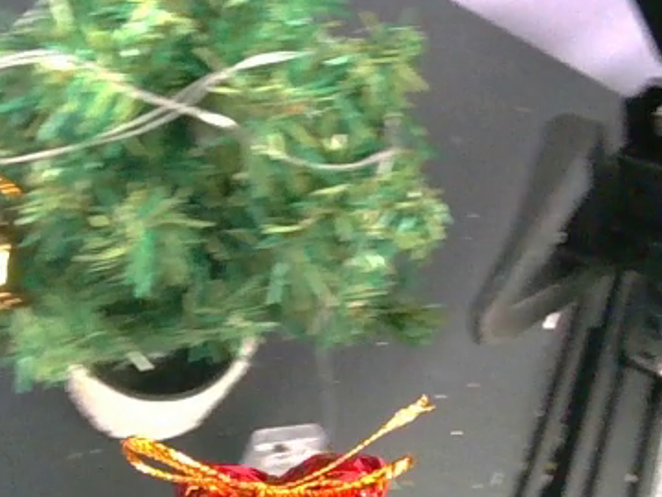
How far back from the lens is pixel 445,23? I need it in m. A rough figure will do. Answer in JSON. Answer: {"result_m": 0.77}
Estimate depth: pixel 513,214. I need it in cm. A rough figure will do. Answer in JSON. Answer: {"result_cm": 62}
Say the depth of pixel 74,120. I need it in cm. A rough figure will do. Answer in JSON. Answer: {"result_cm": 22}
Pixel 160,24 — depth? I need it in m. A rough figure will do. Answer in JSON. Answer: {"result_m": 0.23}
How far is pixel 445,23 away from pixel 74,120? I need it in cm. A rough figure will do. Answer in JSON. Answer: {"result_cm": 62}
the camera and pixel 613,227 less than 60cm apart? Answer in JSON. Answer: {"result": true}
